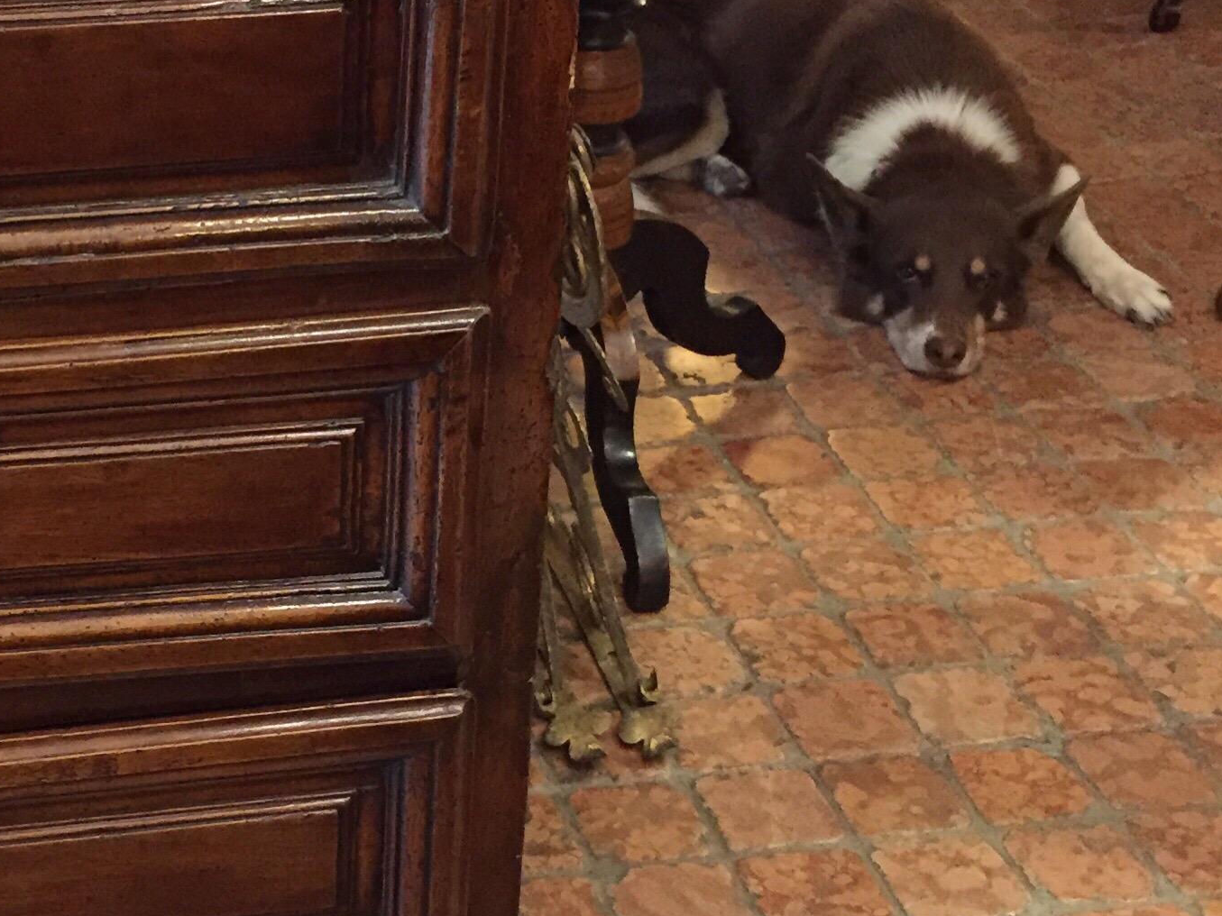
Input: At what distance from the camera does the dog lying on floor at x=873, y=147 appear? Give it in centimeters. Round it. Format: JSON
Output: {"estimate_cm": 384}
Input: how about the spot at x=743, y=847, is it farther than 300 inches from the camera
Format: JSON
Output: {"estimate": false}
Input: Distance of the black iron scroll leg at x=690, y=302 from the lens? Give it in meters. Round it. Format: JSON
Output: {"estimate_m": 3.45}
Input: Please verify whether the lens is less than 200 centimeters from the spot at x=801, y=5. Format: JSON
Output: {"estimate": false}
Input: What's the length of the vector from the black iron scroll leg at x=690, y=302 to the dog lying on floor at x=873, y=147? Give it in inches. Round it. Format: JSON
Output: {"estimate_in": 20}
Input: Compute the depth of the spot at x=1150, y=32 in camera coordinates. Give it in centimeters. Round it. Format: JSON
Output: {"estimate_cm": 442}
